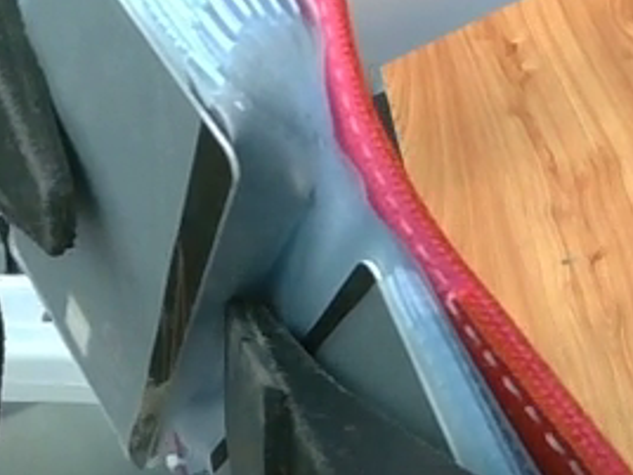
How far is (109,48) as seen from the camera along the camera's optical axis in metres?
0.125

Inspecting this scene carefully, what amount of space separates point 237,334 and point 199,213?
1.8 centimetres

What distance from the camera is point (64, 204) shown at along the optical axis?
5.83 inches

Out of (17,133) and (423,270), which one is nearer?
(423,270)

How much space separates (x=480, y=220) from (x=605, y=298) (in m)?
0.092

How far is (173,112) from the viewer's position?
0.117 meters

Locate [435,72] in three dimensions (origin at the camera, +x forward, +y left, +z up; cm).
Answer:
(69.8, -7.7, 11.2)

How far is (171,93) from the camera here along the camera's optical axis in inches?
4.56

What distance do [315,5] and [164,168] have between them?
0.028 metres

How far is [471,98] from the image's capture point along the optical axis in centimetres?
66.9

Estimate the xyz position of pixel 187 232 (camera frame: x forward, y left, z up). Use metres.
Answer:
(0.126, 0.016, 0.001)

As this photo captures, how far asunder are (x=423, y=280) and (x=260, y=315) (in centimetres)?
3.2

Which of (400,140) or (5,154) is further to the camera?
(400,140)

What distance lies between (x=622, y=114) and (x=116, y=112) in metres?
0.517

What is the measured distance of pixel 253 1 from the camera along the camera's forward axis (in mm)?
112

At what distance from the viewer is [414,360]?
10.7 cm

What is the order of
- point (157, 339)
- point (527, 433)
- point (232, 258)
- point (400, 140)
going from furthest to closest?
point (400, 140) > point (157, 339) > point (232, 258) > point (527, 433)

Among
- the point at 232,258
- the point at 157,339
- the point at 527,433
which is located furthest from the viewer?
the point at 157,339

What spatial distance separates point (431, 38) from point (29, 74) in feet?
2.073

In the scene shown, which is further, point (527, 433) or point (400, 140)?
point (400, 140)

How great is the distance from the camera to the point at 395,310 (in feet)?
0.357

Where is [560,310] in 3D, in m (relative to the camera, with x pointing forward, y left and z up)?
(0.554, -0.123, -0.037)

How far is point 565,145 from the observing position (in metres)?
0.613
